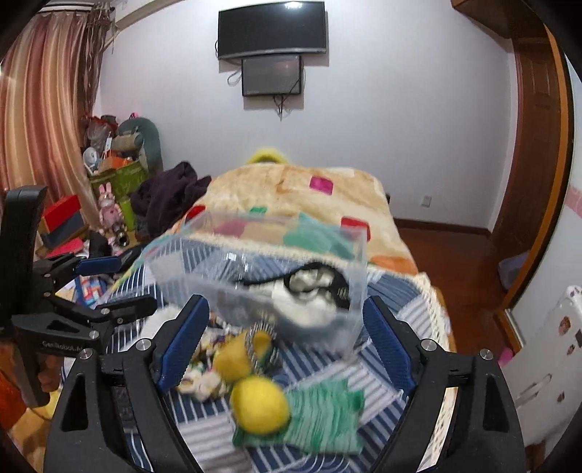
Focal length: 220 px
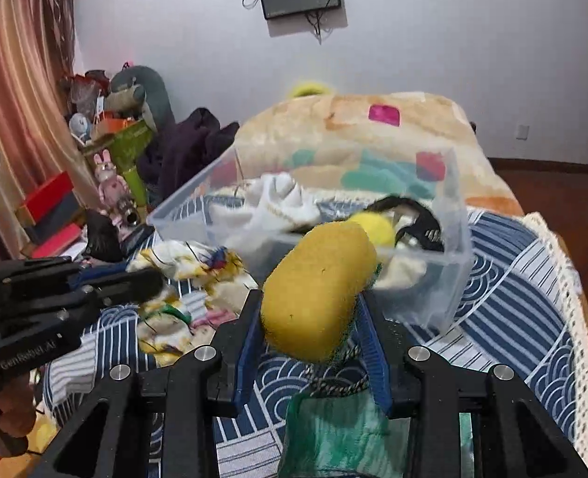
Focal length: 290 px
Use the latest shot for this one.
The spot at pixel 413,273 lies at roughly 154mm from the camera.
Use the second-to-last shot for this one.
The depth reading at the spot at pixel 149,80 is 1207mm.
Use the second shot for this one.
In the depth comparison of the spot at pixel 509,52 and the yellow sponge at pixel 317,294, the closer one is the yellow sponge at pixel 317,294.
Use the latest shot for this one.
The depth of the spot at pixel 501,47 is 956mm.
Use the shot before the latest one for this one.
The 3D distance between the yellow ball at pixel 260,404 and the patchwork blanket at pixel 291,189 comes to 681mm.
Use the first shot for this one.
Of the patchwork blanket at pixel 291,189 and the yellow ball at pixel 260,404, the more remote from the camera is the patchwork blanket.
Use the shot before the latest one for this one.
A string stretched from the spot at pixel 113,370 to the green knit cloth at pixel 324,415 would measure 159mm.
